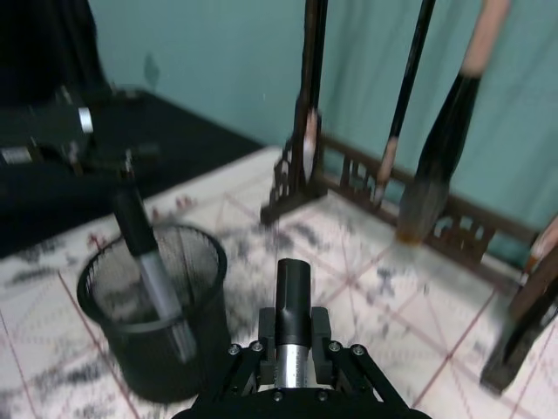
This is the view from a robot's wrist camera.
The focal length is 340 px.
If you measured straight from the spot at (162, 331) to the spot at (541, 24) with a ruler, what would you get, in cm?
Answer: 36.1 cm.
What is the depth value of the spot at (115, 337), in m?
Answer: 0.193 m.
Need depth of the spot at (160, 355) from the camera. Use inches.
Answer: 8.0 in.
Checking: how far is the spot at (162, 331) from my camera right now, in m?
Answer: 0.185 m.
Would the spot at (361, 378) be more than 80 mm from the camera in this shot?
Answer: Yes.
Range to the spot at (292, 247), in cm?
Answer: 36.6 cm.
